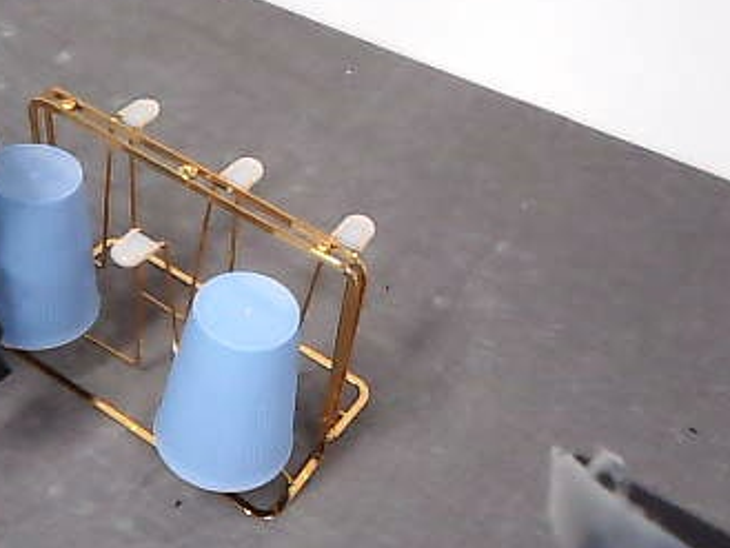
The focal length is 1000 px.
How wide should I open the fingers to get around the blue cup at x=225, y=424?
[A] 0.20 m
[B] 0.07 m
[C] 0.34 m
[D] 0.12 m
[B] 0.07 m
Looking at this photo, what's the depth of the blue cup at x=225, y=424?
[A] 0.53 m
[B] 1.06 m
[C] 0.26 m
[A] 0.53 m
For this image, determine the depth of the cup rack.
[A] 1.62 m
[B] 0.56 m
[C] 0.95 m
[B] 0.56 m
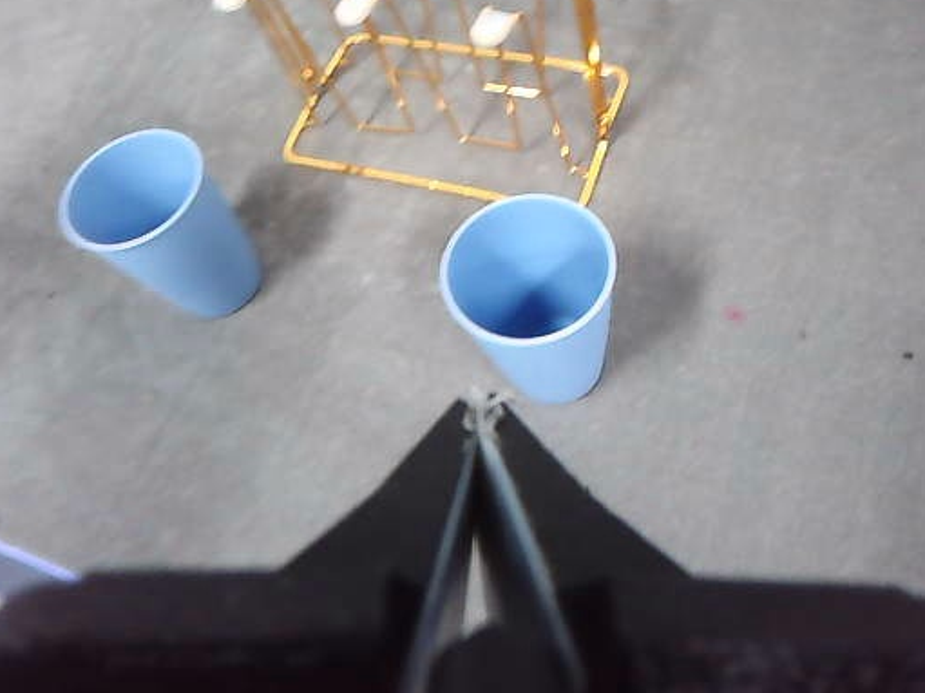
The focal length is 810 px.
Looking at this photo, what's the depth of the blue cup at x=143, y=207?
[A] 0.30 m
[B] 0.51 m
[B] 0.51 m
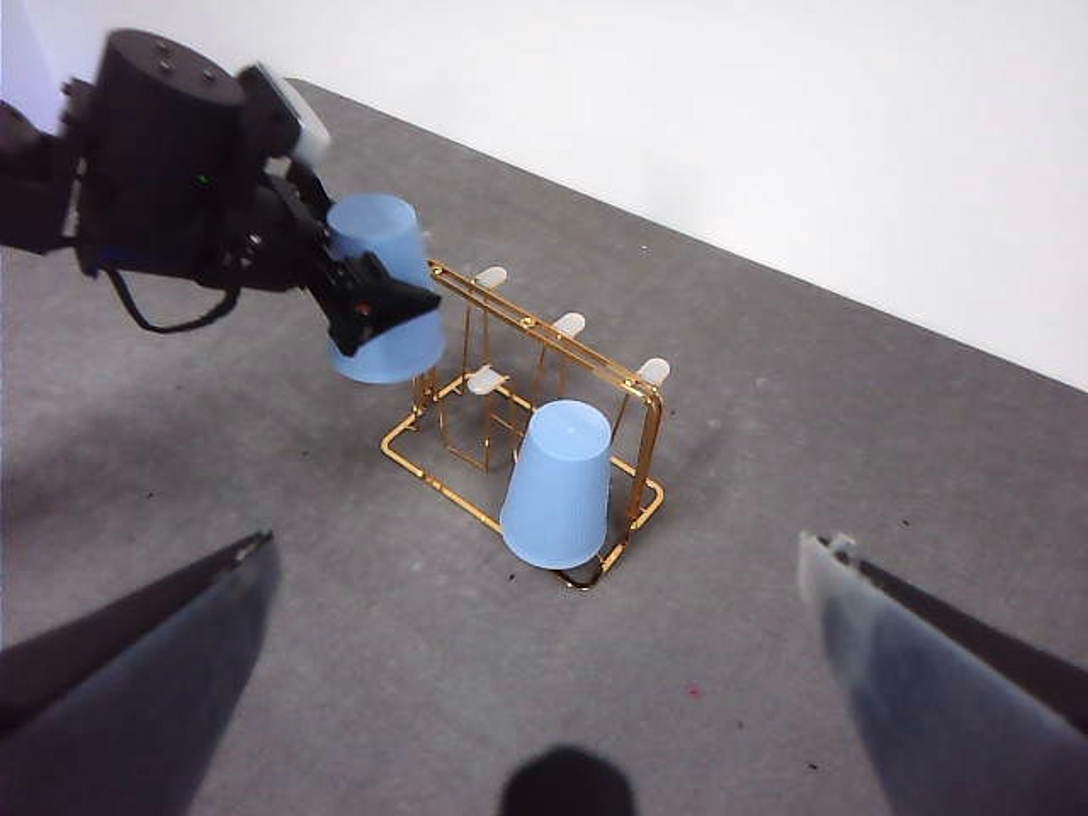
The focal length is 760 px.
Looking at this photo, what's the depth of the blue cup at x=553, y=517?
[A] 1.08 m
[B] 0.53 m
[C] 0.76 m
[B] 0.53 m
